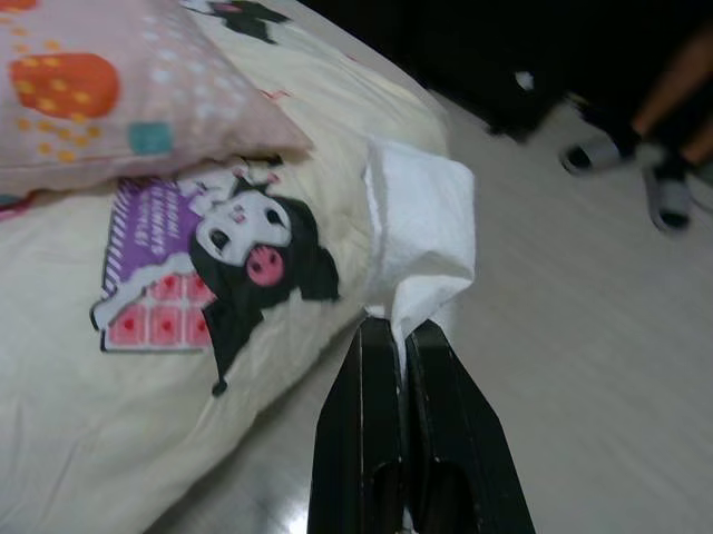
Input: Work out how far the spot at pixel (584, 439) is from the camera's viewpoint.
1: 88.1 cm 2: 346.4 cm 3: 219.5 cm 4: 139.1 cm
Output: 1
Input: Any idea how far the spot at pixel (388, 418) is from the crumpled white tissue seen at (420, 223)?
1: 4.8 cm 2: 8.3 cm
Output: 1
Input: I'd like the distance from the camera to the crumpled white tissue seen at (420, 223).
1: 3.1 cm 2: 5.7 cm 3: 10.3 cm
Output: 3
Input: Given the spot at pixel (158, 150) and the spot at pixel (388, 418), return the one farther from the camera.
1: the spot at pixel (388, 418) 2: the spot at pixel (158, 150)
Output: 2
